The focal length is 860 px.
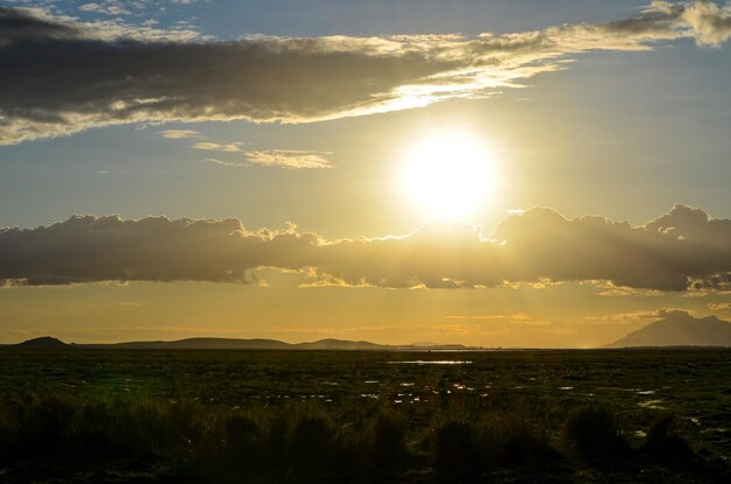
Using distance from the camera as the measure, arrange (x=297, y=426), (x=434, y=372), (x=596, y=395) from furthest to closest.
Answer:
(x=434, y=372), (x=596, y=395), (x=297, y=426)

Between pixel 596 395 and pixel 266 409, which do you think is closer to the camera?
pixel 266 409

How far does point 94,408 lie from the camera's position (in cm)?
2578

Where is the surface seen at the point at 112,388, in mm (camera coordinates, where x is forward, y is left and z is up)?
(51375, 15169, -8828)

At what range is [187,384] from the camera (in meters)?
58.8

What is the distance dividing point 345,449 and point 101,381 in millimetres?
41109

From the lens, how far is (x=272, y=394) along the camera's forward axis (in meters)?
48.5

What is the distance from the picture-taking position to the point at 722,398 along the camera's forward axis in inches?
1758

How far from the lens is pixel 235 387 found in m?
54.7

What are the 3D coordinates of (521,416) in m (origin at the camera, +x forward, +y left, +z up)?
(26.16, -4.76, -5.35)

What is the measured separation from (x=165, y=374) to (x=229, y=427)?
50320 millimetres

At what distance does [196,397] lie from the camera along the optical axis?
44719mm

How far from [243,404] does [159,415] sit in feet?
48.8

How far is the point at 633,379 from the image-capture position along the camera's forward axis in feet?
213

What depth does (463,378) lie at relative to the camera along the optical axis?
68.1 meters

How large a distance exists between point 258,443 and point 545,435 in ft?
28.8

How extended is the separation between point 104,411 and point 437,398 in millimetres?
22532

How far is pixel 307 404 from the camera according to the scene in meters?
30.5

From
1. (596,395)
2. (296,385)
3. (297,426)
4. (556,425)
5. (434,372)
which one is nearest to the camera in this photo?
(297,426)

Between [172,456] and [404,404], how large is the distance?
58.5 ft

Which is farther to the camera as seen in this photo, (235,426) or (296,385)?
(296,385)

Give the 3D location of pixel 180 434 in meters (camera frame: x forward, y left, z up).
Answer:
(25.95, 5.61, -5.84)

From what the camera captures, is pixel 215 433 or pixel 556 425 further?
pixel 556 425
